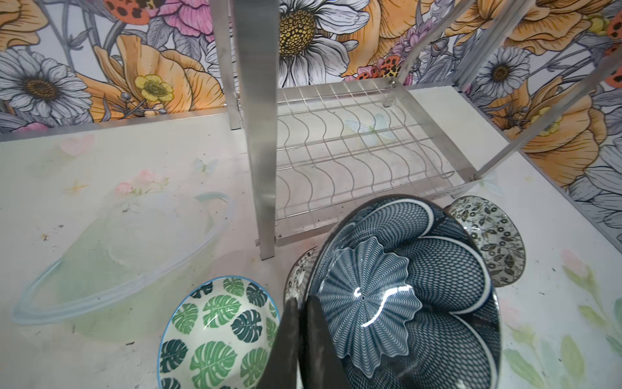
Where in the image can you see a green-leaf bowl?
(219, 333)

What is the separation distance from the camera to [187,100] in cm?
47.4

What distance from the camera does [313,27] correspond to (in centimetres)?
43.9

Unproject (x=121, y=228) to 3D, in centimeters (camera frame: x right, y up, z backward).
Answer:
(-27.2, -5.8, -32.6)

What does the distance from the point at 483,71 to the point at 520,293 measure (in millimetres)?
595

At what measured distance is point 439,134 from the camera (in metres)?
0.43

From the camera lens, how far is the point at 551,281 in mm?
363

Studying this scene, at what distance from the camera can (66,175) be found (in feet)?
1.18

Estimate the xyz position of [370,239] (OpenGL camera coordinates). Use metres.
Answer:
(0.041, -0.030, -0.133)

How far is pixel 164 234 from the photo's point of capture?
0.33m

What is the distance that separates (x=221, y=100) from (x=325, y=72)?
25.4 centimetres

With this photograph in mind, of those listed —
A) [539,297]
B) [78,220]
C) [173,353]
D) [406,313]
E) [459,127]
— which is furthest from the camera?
[459,127]

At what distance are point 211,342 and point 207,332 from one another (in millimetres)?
12

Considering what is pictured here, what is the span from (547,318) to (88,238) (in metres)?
0.69

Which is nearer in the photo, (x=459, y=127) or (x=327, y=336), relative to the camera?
(x=327, y=336)

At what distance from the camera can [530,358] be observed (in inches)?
11.82

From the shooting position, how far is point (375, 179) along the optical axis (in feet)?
1.41

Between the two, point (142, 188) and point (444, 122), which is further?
point (444, 122)
